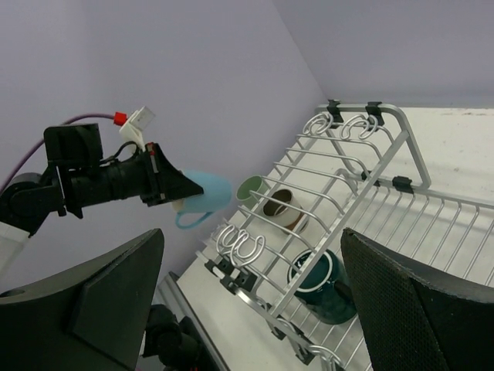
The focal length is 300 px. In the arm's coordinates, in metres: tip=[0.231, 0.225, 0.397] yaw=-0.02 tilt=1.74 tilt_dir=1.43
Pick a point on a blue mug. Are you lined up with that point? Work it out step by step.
Blue mug: at (207, 194)
Where the gripper would land, going straight down: below the picture
Offset right in the picture ≈ -0.198 m
Offset up in the picture ≈ 0.309 m
Picture right, in the arm's axes = (cos(yaw), sin(yaw)) = (cos(-0.02), sin(-0.02)) = (1.000, -0.020)
Picture up, in the arm's axes = (-sin(yaw), cos(yaw)) = (0.020, 1.000)
Move = offset right × picture right + offset up × picture up = -0.198 × (1.000, -0.020) + 0.309 × (0.020, 1.000) = (-0.192, 0.313) m
Goal = tip + move = (0.231, 0.225) + (-0.192, 0.313) = (0.039, 0.538) m
Length of the move = √((-0.192)² + 0.313²) = 0.367 m
Lined up (within 0.02 m)? 0.367 ≥ 0.02, so no
